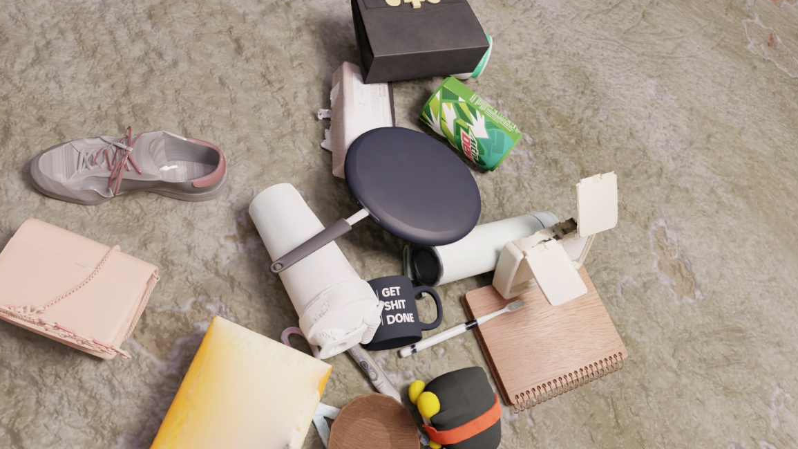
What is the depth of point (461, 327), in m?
0.834
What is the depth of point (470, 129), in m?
0.933
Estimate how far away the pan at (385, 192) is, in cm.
79.7
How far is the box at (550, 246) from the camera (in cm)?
81.8
